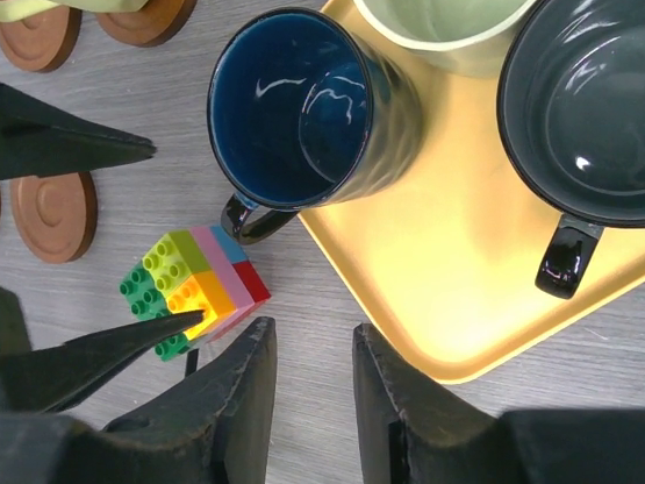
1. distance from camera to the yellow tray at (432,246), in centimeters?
Around 29.2 cm.
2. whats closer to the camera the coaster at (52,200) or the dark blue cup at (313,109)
The dark blue cup.
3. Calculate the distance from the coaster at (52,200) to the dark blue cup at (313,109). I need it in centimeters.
Around 28.1 cm.
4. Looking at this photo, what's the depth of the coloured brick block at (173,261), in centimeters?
Around 31.7 cm.
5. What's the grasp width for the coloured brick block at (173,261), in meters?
Around 0.035 m.
